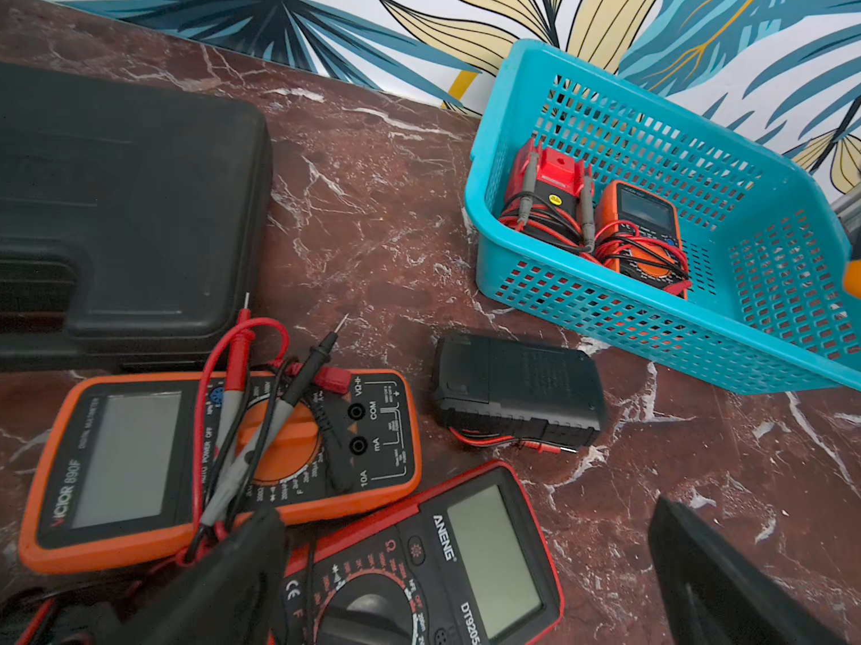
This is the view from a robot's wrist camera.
(1) Does the gripper lie to the right of the red-cased multimeter at pixel (441, 570) in the frame? Answer yes or no.
Solution: Yes.
(2) Could you check if the teal basket at pixel (767, 343) is to the left or right of the orange-edged black multimeter at pixel (108, 513) in this image?
Solution: right
(3) In this image, which way should the gripper move vertically to get farther from the red-cased multimeter at pixel (441, 570)? Answer up or down.
Solution: up
(4) Does sliding the teal basket at pixel (767, 343) across to the orange-edged black multimeter at pixel (108, 513) bring it closer to the camera or take it farther from the camera?
Solution: closer
(5) vertically in the picture, does the orange-edged black multimeter at pixel (108, 513) go down or up to reach the teal basket at pixel (767, 343)?
Solution: up
